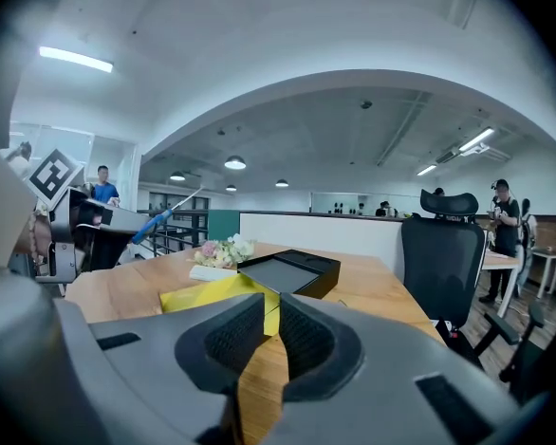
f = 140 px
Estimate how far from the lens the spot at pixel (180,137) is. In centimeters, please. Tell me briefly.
The depth of the spot at pixel (180,137) is 175.2 centimeters.
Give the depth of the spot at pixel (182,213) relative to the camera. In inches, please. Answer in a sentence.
The estimated depth of the spot at pixel (182,213) from the camera is 61.8 inches.
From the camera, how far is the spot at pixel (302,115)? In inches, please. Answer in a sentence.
Relative to the camera, the spot at pixel (302,115) sits at a depth of 108.8 inches.
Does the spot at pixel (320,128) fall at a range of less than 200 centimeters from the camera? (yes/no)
no
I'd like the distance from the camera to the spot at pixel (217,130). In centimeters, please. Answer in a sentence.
Along the camera's viewing axis, the spot at pixel (217,130) is 310.8 centimeters out.
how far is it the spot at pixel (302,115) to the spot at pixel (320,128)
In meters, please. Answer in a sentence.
Taking depth into account, the spot at pixel (302,115) and the spot at pixel (320,128) are 0.659 meters apart.
